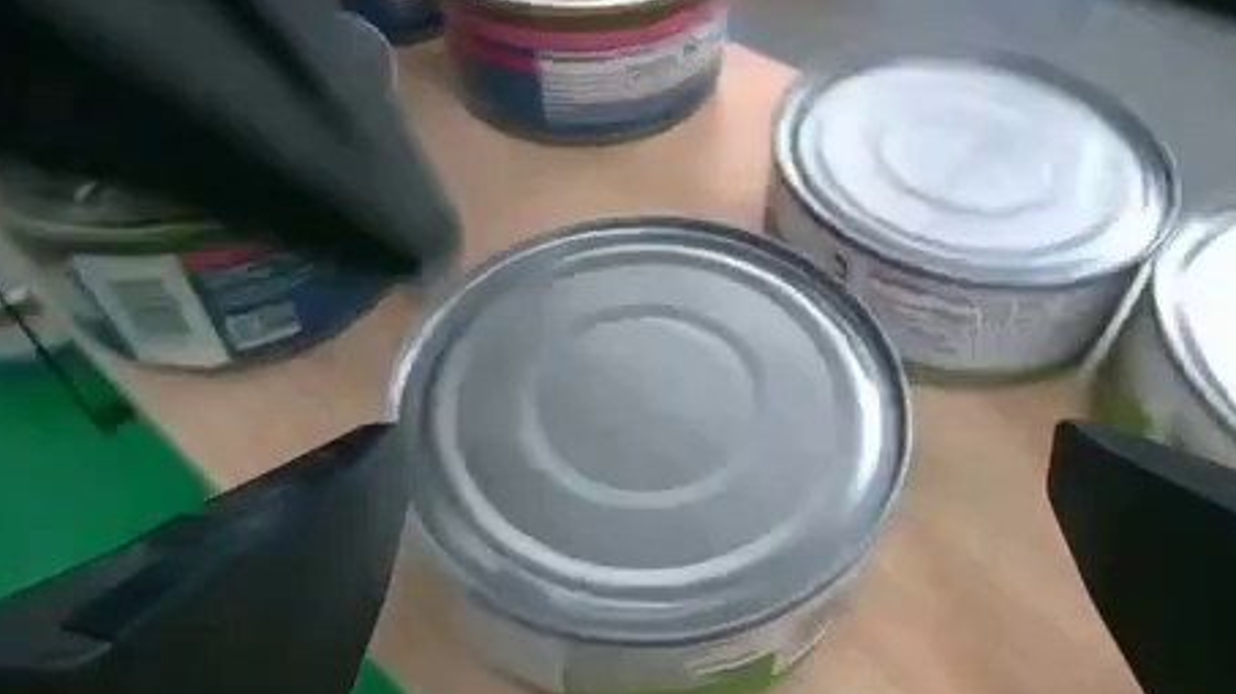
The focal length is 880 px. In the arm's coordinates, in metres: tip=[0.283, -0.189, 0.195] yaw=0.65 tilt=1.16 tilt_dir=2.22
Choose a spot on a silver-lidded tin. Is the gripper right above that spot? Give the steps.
Silver-lidded tin: pixel (654, 442)
Going straight down, the gripper lands at: (734, 537)
Gap right in the image ≈ -0.011 m
Gap up in the image ≈ 0.016 m
Image right, in the arm's axes = (cos(yaw), sin(yaw)) = (cos(0.65), sin(0.65)) = (0.796, 0.605)
Image up, in the arm's axes = (-sin(yaw), cos(yaw)) = (-0.605, 0.796)
Move = gap right × image right + gap up × image up = -0.011 × (0.796, 0.605) + 0.016 × (-0.605, 0.796) = (-0.018, 0.006) m
New position = tip + move = (0.283, -0.189) + (-0.018, 0.006) = (0.265, -0.183) m
Distance to move = √((-0.018)² + 0.006²) = 0.019 m
Lined up (within 0.02 m)? 0.019 < 0.02, so yes
